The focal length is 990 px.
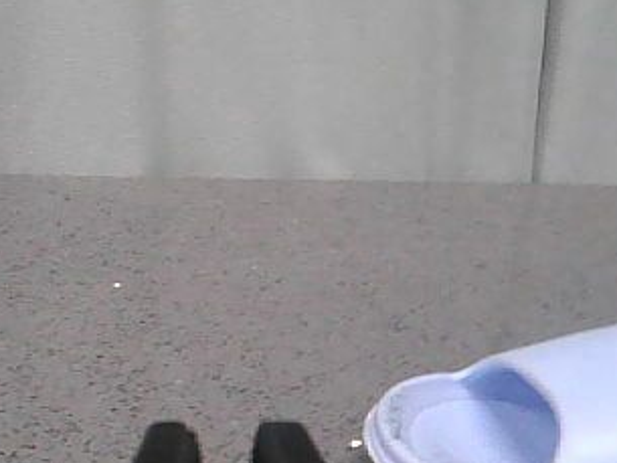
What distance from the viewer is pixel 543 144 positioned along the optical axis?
0.685m

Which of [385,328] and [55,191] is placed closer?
[385,328]

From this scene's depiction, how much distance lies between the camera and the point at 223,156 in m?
0.657

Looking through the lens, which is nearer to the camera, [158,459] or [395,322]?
[158,459]

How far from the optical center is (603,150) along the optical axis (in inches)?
27.15

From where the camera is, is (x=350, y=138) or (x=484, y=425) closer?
(x=484, y=425)

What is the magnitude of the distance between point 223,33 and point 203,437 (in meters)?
0.356

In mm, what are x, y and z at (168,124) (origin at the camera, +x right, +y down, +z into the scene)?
(-91, -70, 643)

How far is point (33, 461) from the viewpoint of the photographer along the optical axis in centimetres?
31.6

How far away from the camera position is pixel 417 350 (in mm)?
420

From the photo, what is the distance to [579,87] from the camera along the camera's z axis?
0.671 meters

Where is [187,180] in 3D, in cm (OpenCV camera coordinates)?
(-7.7, -3.2, 63.1)

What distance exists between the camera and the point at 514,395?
335mm

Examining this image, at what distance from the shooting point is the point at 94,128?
24.50 inches

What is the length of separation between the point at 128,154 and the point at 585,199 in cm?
29.4

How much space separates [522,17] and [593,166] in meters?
0.117

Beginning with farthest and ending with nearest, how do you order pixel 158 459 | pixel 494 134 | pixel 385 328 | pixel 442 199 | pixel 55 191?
1. pixel 494 134
2. pixel 442 199
3. pixel 55 191
4. pixel 385 328
5. pixel 158 459

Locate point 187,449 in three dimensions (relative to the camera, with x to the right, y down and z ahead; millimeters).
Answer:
(-13, 23, 103)

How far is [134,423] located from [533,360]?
135 millimetres

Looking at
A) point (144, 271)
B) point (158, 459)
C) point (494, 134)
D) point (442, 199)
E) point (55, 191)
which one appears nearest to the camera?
point (158, 459)

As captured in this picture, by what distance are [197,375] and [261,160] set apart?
0.971 feet

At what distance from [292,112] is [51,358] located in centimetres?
30.8

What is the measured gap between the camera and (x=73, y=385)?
0.366 metres
